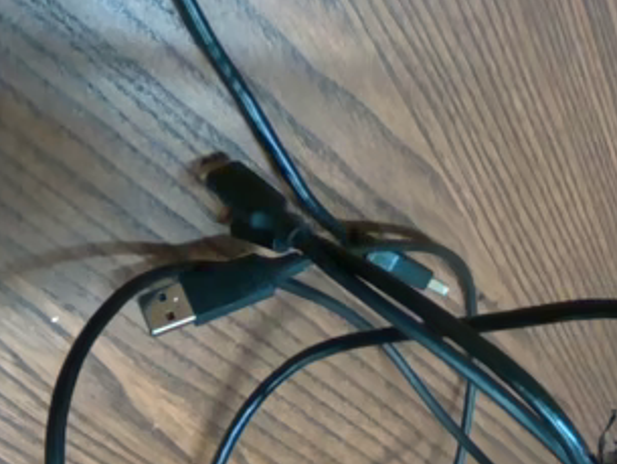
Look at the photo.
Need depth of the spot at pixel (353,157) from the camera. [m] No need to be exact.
0.22
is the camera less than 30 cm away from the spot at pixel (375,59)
Yes
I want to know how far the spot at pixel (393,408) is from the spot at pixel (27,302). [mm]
157
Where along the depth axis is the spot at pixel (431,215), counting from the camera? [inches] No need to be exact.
10
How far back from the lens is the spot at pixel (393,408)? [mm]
273
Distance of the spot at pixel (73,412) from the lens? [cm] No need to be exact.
20
